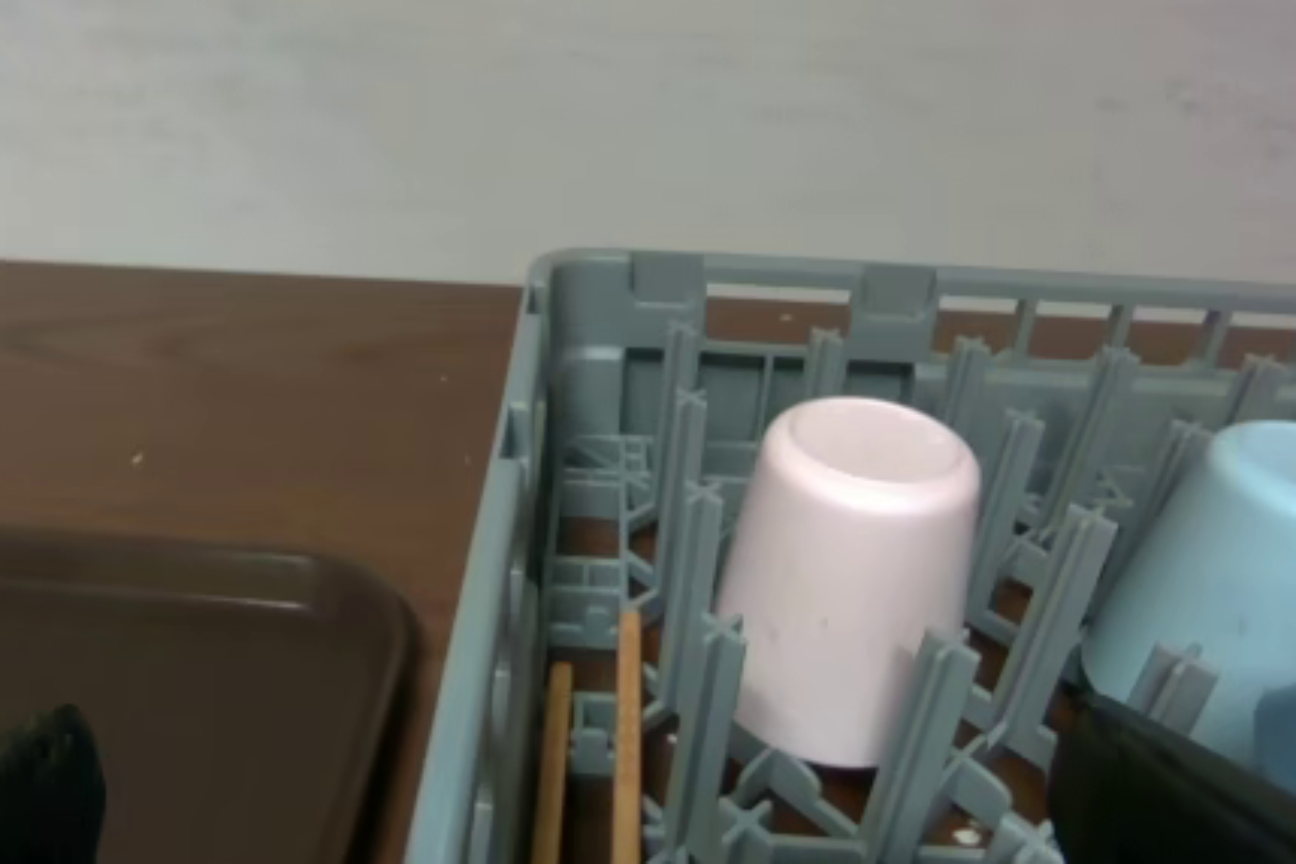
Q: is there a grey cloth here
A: no
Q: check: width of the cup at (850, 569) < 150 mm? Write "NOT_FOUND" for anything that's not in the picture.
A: yes
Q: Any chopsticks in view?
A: yes
